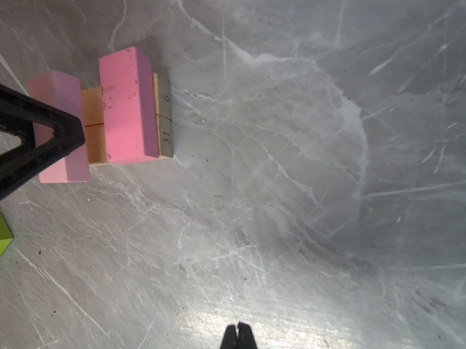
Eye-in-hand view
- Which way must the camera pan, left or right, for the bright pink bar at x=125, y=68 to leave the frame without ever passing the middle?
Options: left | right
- right
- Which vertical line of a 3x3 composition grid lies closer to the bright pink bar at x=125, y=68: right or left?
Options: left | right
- left
